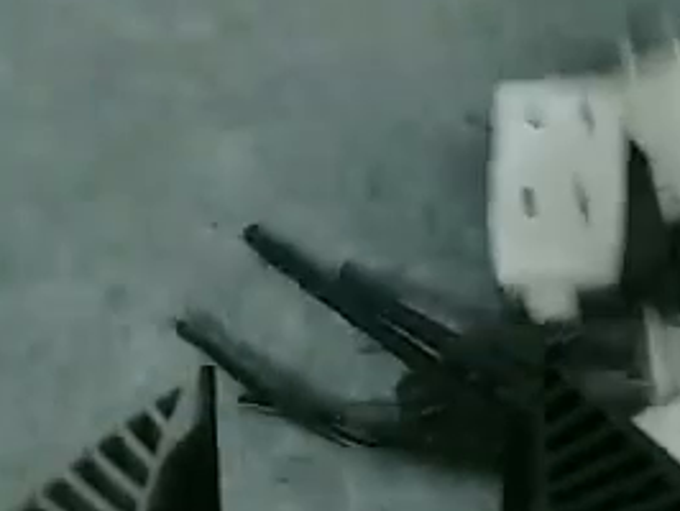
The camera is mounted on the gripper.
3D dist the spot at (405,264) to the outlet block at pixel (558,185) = 0.041 meters
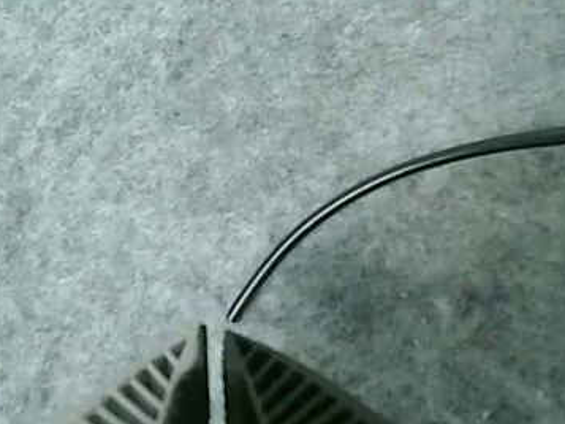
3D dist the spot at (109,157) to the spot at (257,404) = 0.109 meters
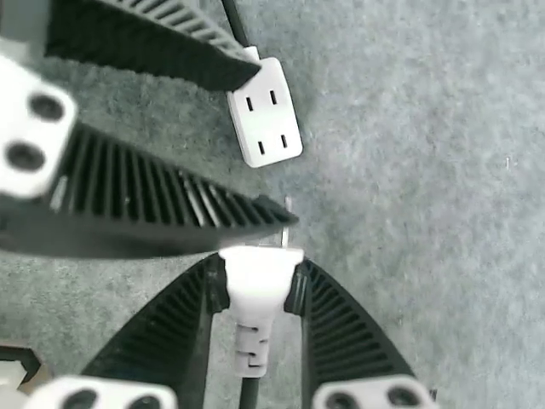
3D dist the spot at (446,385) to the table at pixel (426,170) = 0.166 meters
